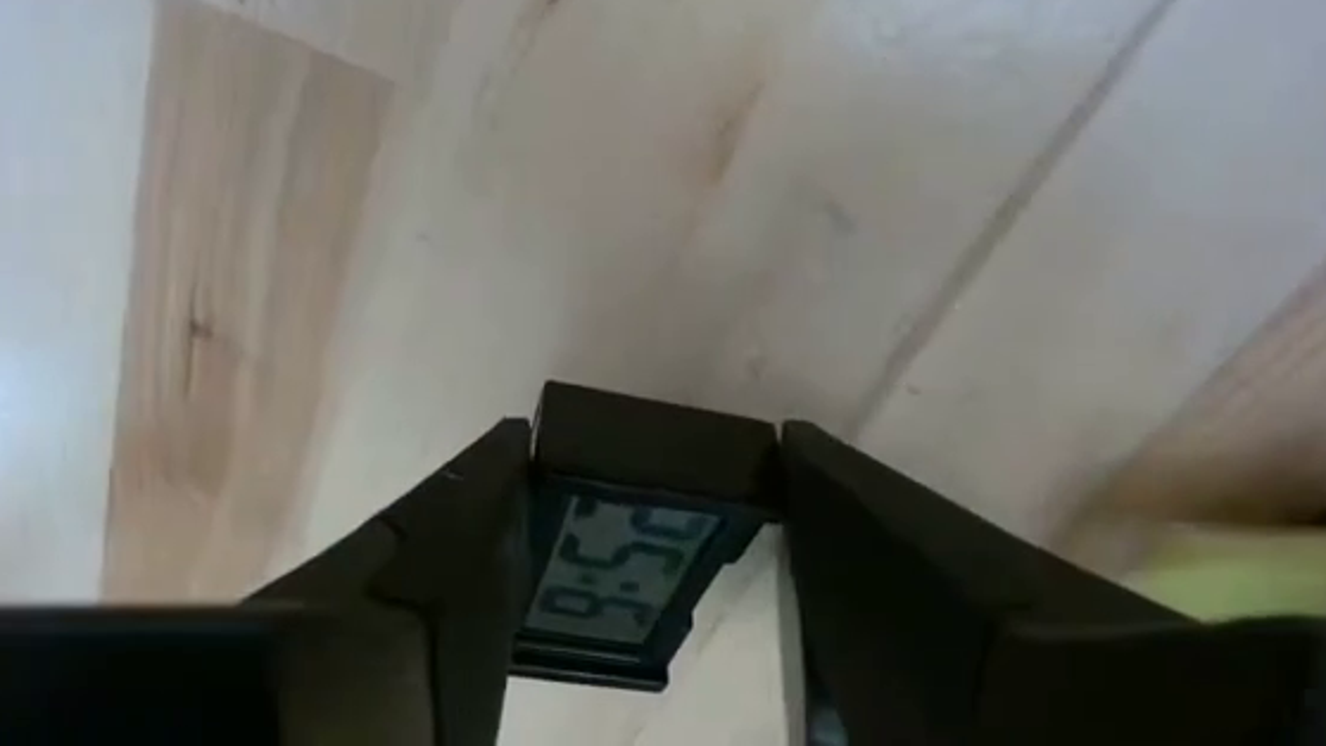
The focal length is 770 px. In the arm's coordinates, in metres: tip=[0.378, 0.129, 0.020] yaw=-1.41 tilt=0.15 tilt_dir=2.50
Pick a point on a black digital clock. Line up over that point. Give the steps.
Black digital clock: at (633, 540)
Where the gripper would land: (658, 453)
Gap right in the picture ≈ -0.003 m
Gap up in the picture ≈ -0.010 m
Picture right, in the arm's axes = (cos(yaw), sin(yaw)) = (cos(-1.41), sin(-1.41)) = (0.160, -0.987)
Picture up, in the arm's axes = (-sin(yaw), cos(yaw)) = (0.987, 0.160)
Move = gap right * picture right + gap up * picture up = -0.003 * (0.160, -0.987) + (-0.010) * (0.987, 0.160) = (-0.010, 0.001) m
Target = tip + move = (0.378, 0.129) + (-0.010, 0.001) = (0.368, 0.130) m
Length of the move = sqrt((-0.010)^2 + 0.001^2) = 0.010 m
Lined up already (within 0.02 m)? 0.010 < 0.02, so yes
